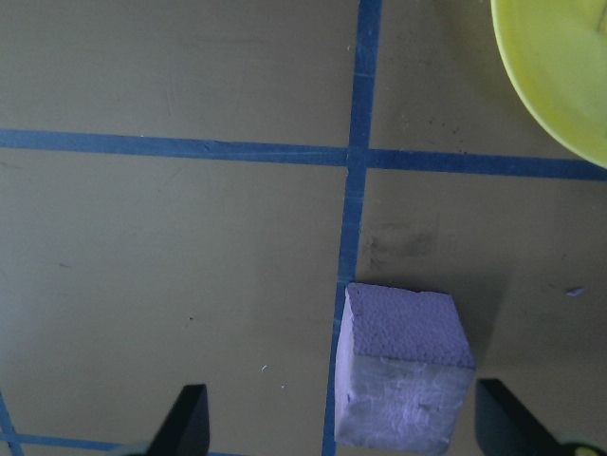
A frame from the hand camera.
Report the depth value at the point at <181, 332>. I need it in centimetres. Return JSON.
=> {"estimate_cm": 27.9}
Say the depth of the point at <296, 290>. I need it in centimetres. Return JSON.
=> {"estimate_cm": 25.8}
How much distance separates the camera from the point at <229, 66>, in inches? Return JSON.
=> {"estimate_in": 8.1}
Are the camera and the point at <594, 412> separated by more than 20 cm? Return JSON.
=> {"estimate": true}
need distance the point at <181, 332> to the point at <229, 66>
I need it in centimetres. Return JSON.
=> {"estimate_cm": 16.5}
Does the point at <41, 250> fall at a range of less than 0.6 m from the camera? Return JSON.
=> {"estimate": true}
